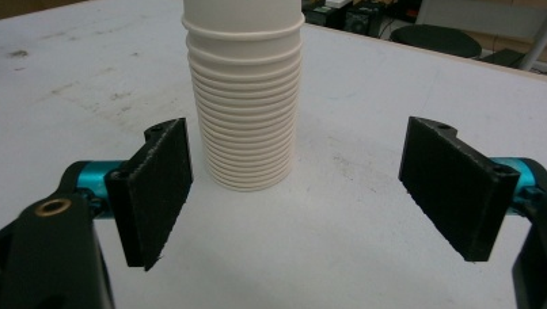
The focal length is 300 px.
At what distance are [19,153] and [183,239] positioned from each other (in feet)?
0.578

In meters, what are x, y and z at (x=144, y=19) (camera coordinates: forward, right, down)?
(0.518, -0.229, -0.240)

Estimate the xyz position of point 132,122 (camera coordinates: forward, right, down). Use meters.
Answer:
(0.283, -0.136, -0.031)

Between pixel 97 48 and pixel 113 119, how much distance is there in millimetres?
203

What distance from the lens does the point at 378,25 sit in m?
1.783

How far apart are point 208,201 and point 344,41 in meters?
0.355

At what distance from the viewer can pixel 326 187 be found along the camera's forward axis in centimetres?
22.6

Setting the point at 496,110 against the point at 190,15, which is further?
the point at 496,110

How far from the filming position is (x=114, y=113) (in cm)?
29.6

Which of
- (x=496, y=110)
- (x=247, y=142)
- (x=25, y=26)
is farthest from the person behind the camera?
(x=25, y=26)

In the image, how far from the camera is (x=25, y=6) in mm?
1524

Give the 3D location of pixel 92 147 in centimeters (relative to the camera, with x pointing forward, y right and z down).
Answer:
(25.6, -15.8, -0.7)

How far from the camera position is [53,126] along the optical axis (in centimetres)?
27.7

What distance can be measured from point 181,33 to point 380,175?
1.282 ft

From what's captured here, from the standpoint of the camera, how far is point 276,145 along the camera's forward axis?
203 millimetres

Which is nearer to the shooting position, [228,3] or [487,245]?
[487,245]

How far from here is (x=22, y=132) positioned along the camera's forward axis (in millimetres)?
269

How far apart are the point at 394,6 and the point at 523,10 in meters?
1.234

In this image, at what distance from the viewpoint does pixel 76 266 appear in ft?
0.168

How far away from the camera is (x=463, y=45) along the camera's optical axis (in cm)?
102.8

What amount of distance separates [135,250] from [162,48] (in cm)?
41.1

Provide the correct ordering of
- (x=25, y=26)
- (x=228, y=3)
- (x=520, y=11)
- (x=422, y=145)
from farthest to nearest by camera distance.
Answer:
(x=520, y=11) > (x=25, y=26) > (x=228, y=3) > (x=422, y=145)

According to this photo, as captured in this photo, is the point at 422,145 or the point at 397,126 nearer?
the point at 422,145
